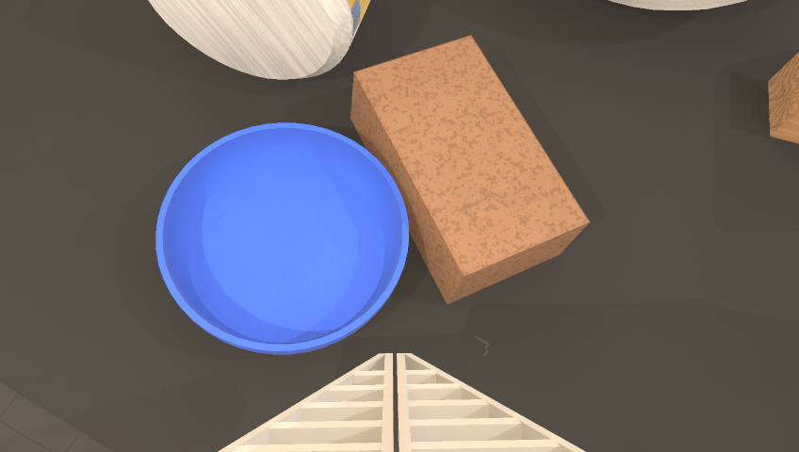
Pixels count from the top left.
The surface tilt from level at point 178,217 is 74 degrees.
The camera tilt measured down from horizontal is 65 degrees.
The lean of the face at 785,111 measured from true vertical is 0 degrees.
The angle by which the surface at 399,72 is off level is 0 degrees.
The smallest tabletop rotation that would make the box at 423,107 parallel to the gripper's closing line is 65 degrees.
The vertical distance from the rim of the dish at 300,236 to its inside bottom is 13 millimetres.
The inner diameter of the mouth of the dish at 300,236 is 62 millimetres.
